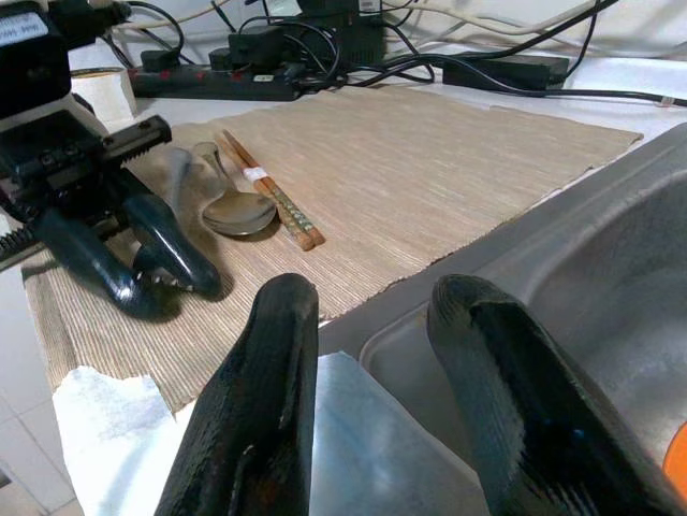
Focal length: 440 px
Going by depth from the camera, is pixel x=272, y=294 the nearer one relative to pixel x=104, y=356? yes
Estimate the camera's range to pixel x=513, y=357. around 69 mm
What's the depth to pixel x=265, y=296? around 92 mm
